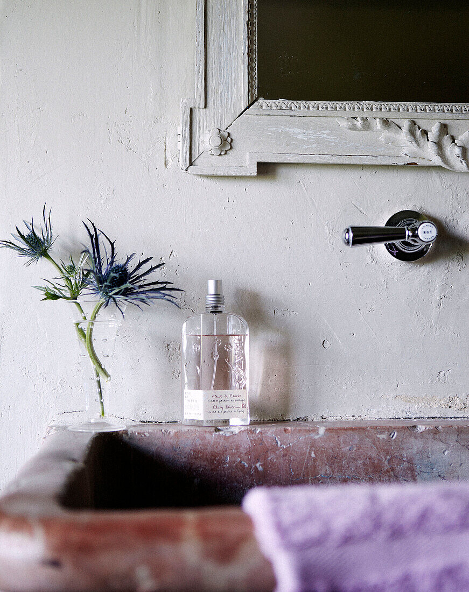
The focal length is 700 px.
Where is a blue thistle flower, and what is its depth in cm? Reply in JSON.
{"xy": [122, 276], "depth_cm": 73.5}
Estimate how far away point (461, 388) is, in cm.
80.4
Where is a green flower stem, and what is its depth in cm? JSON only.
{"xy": [86, 336], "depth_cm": 72.7}
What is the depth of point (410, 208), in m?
0.817
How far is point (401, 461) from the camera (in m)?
0.725
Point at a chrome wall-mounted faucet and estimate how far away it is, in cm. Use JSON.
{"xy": [397, 235], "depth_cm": 76.7}
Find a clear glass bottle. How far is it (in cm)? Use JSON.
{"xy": [215, 365], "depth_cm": 74.6}
